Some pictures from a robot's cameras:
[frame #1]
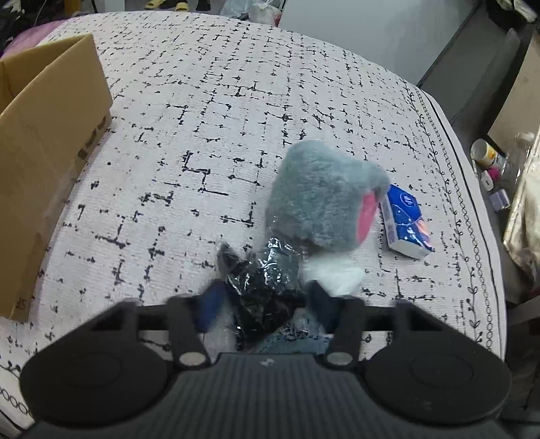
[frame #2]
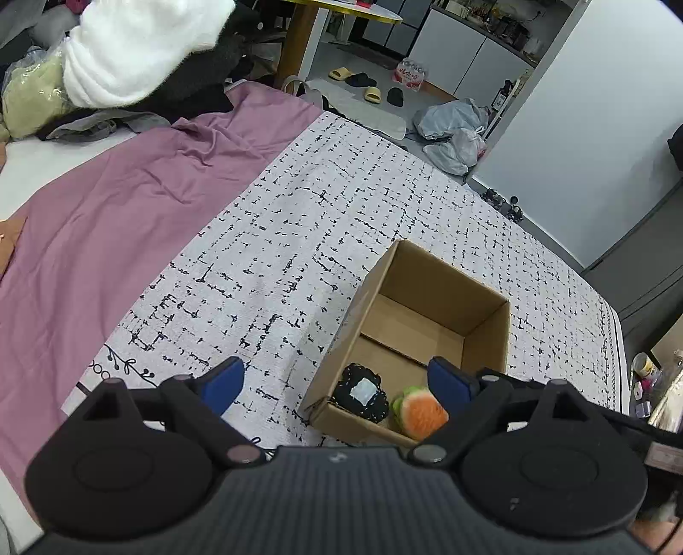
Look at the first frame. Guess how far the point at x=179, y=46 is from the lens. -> 29.0 cm
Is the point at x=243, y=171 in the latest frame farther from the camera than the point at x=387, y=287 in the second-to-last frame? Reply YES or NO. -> YES
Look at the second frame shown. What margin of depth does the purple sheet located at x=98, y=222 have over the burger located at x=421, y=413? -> 4.5 cm
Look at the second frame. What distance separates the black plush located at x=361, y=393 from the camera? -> 29.6 cm
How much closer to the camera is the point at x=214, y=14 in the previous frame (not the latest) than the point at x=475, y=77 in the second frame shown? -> 64.1 cm
